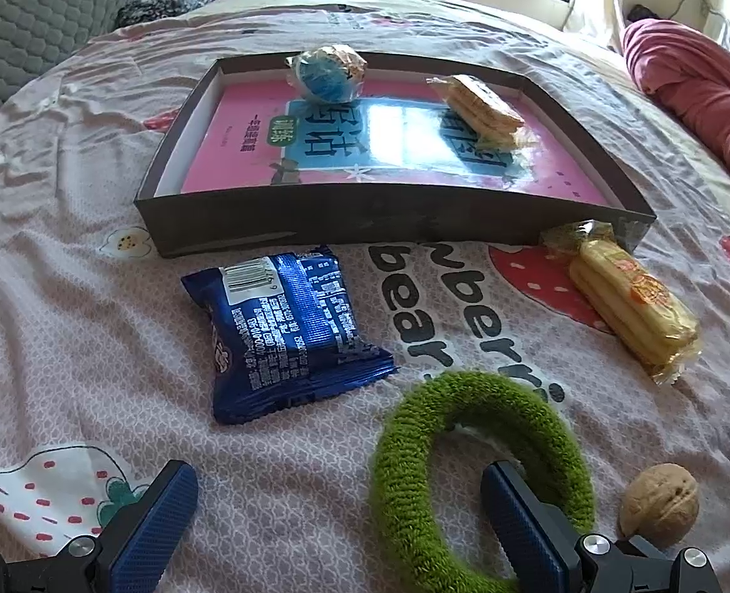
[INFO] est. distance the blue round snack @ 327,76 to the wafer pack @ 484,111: 5 inches
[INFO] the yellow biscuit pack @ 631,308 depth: 6 inches
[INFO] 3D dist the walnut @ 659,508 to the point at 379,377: 5 inches
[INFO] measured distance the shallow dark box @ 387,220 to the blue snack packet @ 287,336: 3 inches
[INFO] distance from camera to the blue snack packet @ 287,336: 5 inches
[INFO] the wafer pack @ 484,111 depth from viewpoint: 10 inches
